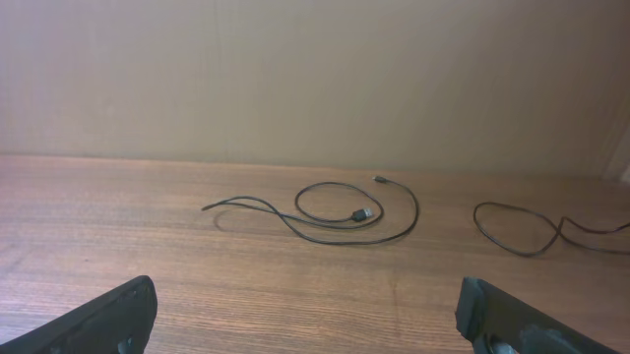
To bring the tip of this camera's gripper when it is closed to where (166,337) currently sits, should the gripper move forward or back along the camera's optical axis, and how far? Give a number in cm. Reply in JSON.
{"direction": "forward", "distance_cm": 19.1}

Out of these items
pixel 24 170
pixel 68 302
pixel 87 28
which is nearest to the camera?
pixel 68 302

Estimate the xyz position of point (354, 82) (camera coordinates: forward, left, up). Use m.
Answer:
(0.569, -0.076, 0.168)

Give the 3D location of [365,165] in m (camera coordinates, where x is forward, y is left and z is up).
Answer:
(0.639, -0.107, 0.020)

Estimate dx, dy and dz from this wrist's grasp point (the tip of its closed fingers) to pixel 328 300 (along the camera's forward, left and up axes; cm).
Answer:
(23.3, -1.7, -9.3)

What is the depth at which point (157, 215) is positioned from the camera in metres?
0.469

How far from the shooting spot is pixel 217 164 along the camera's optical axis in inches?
25.23

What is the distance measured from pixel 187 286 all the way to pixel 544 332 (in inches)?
13.56

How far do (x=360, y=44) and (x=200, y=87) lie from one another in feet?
0.991

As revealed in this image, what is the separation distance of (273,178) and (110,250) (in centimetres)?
27.7

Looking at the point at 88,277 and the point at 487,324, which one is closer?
the point at 487,324

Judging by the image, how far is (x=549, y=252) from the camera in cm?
40.2

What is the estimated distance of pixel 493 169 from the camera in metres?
0.621

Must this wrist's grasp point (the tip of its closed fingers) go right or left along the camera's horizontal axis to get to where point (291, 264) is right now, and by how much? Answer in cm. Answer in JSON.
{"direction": "left", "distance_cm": 2.4}

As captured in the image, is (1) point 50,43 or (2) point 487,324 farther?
(1) point 50,43

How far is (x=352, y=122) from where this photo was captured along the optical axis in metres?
0.603

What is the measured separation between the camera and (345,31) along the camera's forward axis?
53.5 centimetres

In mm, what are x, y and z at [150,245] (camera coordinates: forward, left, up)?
(406, 207, -89)

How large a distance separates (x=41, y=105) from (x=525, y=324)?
33.01 inches

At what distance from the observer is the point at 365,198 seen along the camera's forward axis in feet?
1.722

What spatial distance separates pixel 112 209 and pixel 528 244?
0.592m

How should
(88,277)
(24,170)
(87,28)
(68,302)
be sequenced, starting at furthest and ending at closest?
(24,170) → (87,28) → (88,277) → (68,302)

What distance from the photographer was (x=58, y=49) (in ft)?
1.924

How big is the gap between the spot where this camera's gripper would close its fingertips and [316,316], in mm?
238

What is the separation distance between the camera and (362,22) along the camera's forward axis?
0.526 meters

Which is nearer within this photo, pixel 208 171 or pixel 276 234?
pixel 276 234

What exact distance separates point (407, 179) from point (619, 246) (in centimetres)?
29.9
